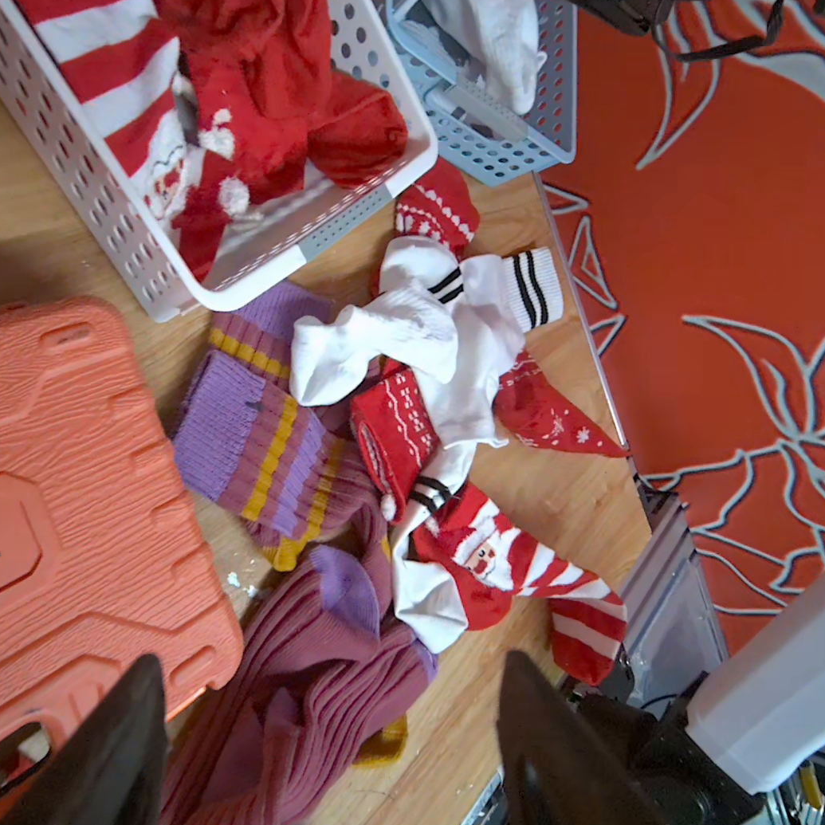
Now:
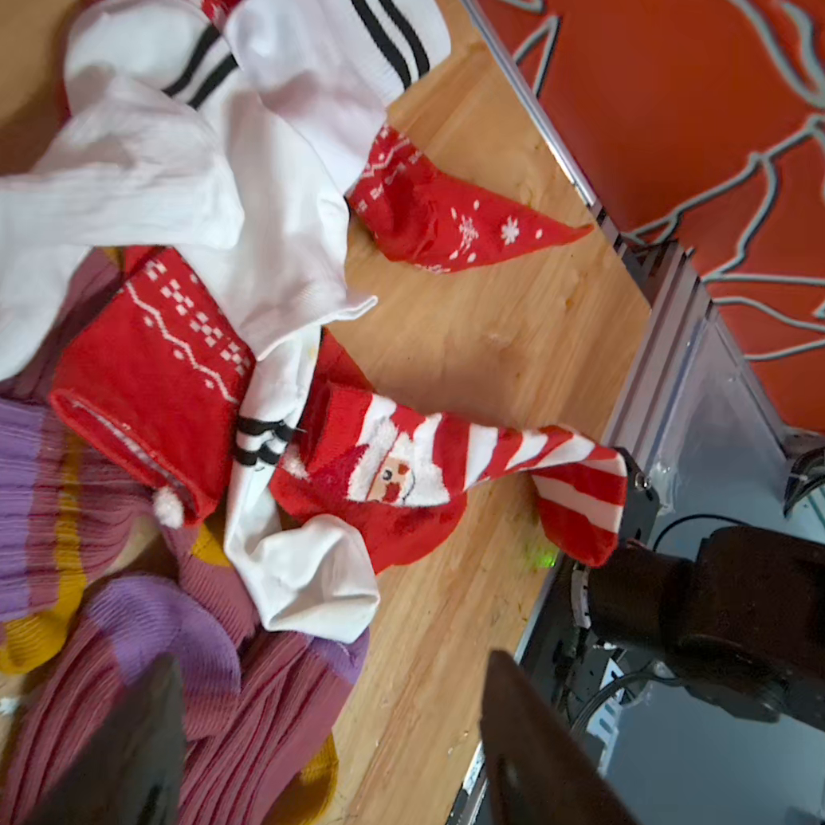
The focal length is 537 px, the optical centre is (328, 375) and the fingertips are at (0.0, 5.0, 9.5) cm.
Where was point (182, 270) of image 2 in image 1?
[412, 384]
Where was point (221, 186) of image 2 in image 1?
[453, 350]
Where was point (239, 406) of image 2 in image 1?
[422, 470]
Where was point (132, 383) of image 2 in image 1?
[379, 430]
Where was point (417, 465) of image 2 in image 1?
[498, 556]
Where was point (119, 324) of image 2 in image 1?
[376, 399]
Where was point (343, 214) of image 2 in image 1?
[498, 387]
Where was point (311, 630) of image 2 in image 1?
[418, 629]
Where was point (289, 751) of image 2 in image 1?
[386, 706]
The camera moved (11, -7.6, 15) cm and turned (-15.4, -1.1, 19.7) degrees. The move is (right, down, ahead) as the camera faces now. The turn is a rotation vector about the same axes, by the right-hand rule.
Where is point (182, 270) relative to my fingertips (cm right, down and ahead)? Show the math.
In image 1: (412, 384)
Lens distortion: small
With the camera's turn undone = (412, 384) rotated by (15.4, 1.1, -19.7) degrees = (399, 207)
Parallax in x = 399 − 182 = 217 px
Pixels from centre = 399 − 328 = 71 px
Depth = (focal length × move right − pixels from centre × move ahead) / parallax = (537 × 11 − 71 × 15) / 217 = (5907 − 1065) / 217 = 4842 / 217 = 22.3 cm
Right of the camera ≈ -6.1 cm
Down from the camera ≈ -4.1 cm
From the fingertips = (right, down, depth) − fingertips = (-6.1, -4.1, 22.3) − (0.0, 5.0, 9.5) = (-6.1, -9.1, 12.8) cm
Is that point where the fingertips would close? no
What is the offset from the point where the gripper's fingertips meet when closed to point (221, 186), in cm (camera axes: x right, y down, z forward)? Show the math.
In image 1: (453, 350)
Lens distortion: small
With the camera's turn undone = (453, 350) rotated by (15.4, 1.1, -19.7) degrees = (429, 156)
Parallax in x = 429 − 221 = 208 px
Pixels from centre = 429 − 328 = 101 px
Depth = (focal length × move right − pixels from centre × move ahead) / parallax = (537 × 11 − 101 × 15) / 208 = (5907 − 1515) / 208 = 4392 / 208 = 21.1 cm
Right of the camera ≈ -4.2 cm
Down from the camera ≈ -6.9 cm
From the fingertips = (right, down, depth) − fingertips = (-4.2, -6.9, 21.1) − (0.0, 5.0, 9.5) = (-4.2, -11.9, 11.6) cm
Is that point where the fingertips would close? no
